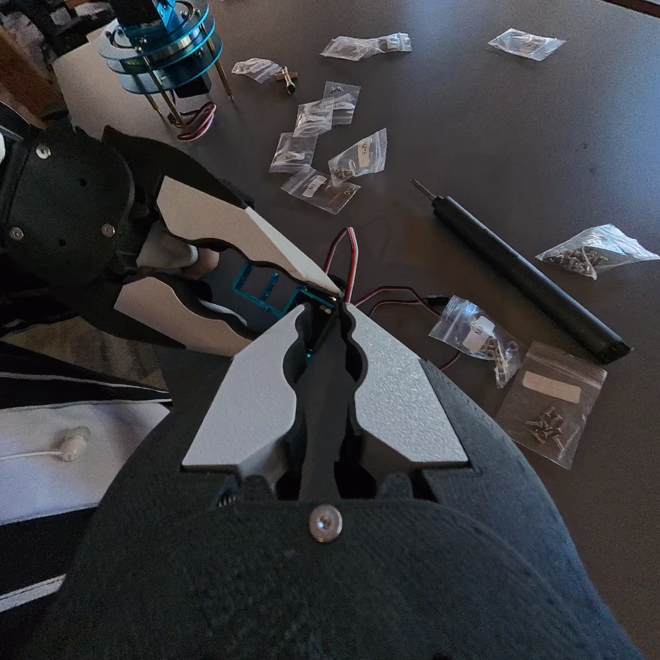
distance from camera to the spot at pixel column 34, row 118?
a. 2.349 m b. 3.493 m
a. 2.349 m
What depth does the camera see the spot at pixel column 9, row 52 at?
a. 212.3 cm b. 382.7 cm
a. 212.3 cm
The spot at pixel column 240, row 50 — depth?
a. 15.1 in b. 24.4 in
a. 15.1 in
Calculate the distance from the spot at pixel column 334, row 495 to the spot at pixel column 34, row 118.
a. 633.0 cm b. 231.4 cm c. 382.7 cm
c. 382.7 cm
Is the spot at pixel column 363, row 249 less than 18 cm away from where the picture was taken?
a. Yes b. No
b. No
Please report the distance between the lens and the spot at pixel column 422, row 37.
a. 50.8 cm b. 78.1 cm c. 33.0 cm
c. 33.0 cm
